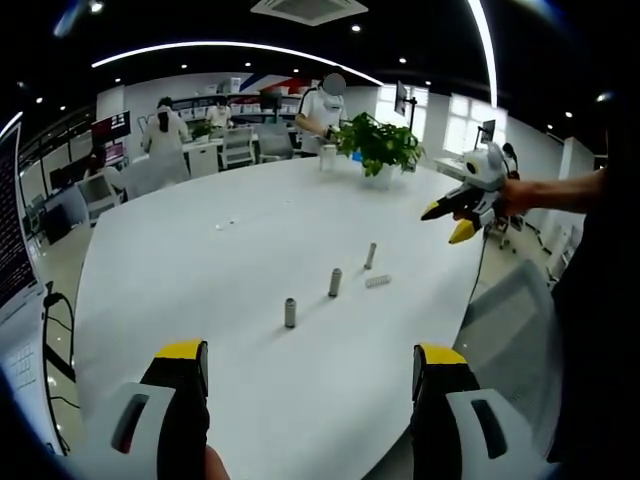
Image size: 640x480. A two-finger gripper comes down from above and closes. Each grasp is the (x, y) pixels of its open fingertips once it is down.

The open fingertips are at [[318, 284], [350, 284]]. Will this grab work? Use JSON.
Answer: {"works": true}

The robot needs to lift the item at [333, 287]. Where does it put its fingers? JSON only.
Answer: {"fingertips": [[319, 279], [350, 291]]}

